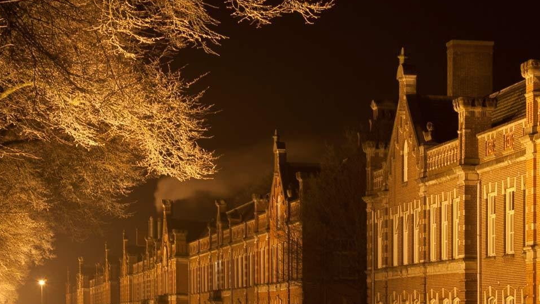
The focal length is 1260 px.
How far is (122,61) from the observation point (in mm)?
22707

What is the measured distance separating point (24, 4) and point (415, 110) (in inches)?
1373

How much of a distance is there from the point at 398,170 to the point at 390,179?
1.12 metres

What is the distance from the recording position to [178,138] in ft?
69.8

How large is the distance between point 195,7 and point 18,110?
28.8 feet

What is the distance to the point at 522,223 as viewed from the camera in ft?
136

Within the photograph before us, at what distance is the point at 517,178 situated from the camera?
42162mm

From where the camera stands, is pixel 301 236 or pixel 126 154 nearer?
pixel 126 154

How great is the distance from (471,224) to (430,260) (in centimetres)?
431

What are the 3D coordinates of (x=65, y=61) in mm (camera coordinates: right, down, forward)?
(-3262, -1436, 20109)

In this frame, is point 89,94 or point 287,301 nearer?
point 89,94

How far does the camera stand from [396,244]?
54735 mm

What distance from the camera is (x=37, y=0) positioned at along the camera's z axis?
1917 cm

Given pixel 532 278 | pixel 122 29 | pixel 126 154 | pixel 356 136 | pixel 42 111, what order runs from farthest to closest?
pixel 356 136 → pixel 532 278 → pixel 126 154 → pixel 42 111 → pixel 122 29

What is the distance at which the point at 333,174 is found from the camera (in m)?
68.4

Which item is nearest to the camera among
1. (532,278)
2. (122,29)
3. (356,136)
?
(122,29)

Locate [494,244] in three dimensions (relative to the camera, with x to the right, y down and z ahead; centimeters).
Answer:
(784, 322, 4419)

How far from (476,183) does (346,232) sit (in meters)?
22.3

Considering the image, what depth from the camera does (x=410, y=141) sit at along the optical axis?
52.7 m

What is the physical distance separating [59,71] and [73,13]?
1073mm

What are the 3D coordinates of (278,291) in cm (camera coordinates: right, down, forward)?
(53, 870, 7899)

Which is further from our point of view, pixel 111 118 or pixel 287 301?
pixel 287 301

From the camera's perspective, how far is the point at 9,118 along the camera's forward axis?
26876 millimetres
